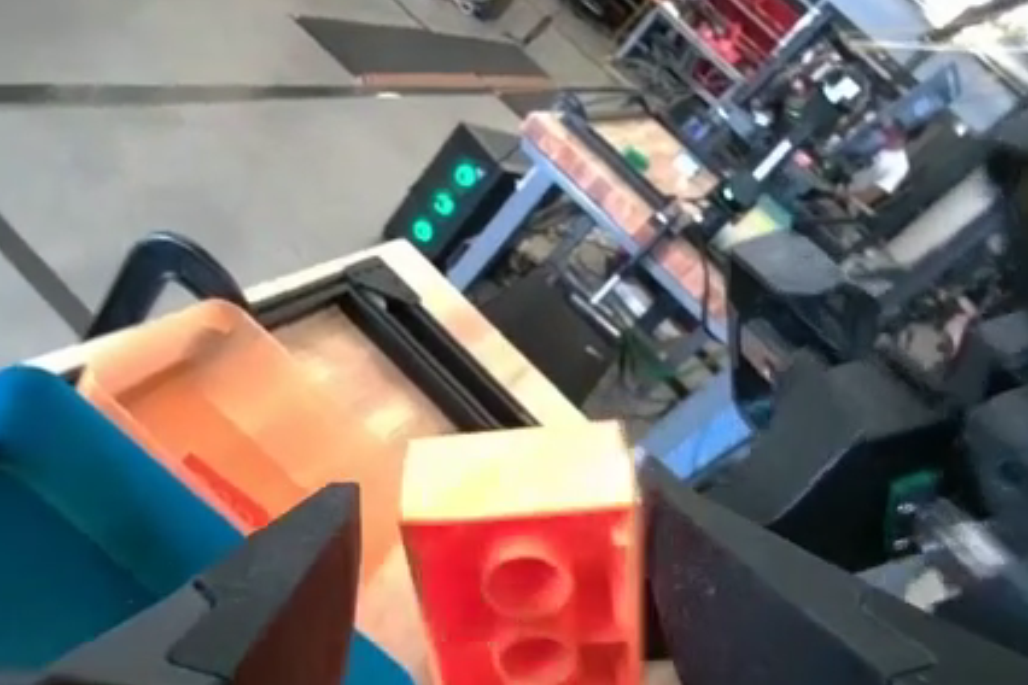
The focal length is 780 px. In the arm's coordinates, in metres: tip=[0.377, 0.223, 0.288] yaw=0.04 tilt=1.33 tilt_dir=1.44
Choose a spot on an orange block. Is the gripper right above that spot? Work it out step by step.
Orange block: at (520, 498)
Spot straight below the gripper: (519, 524)
Error right in the image ≈ -0.003 m
Error up in the image ≈ 0.001 m
Image right, in the arm's axes = (cos(yaw), sin(yaw)) = (cos(0.04), sin(0.04)) = (0.999, 0.040)
Image up, in the arm's axes = (-sin(yaw), cos(yaw)) = (-0.040, 0.999)
Move = error right × image right + error up × image up = -0.003 × (0.999, 0.040) + 0.001 × (-0.040, 0.999) = (-0.003, 0.001) m
New position = tip + move = (0.377, 0.223) + (-0.003, 0.001) = (0.374, 0.224) m
Length of the move = √((-0.003)² + 0.001²) = 0.003 m
Lined up (within 0.02 m)? 0.003 < 0.02, so yes
